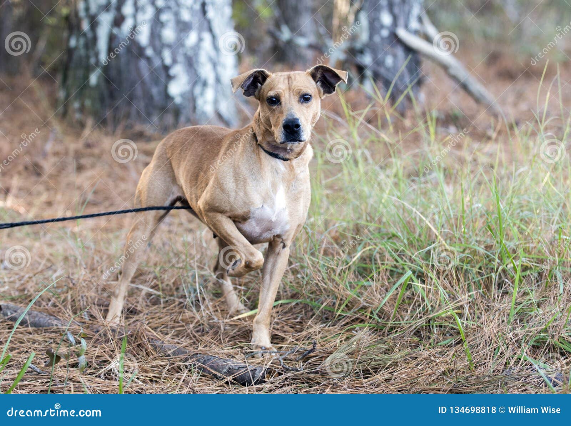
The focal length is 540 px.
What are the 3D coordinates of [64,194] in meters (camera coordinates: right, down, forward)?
(-2.38, -0.20, 5.76)

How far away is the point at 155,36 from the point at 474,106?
4091 mm

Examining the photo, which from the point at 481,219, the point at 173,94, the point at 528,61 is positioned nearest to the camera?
the point at 481,219

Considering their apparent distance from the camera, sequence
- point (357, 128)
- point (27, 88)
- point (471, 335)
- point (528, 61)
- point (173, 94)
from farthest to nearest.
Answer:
point (528, 61) > point (27, 88) > point (173, 94) > point (357, 128) > point (471, 335)

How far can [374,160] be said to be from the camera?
4758mm

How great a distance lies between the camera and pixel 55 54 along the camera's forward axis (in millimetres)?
9625

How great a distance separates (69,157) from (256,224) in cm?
396

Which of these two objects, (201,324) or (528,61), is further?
(528,61)

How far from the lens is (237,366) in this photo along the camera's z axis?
2793 millimetres

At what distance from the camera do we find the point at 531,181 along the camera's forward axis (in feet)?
12.9

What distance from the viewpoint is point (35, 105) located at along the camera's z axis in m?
7.31

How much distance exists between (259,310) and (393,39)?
454cm

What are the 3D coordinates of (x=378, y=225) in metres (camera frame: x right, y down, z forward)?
(0.61, 0.08, 3.53)

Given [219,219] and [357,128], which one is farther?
[357,128]

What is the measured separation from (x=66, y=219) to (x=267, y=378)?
1.50 metres

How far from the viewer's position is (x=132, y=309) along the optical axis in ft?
12.0

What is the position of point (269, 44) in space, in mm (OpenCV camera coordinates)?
(-320, -3472, 11055)

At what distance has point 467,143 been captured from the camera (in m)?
5.35

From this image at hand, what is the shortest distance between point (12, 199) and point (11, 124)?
5.72 feet

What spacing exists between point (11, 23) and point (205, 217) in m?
9.39

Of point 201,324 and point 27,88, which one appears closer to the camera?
point 201,324

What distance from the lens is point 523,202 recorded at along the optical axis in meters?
3.72

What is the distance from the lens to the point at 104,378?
2740mm
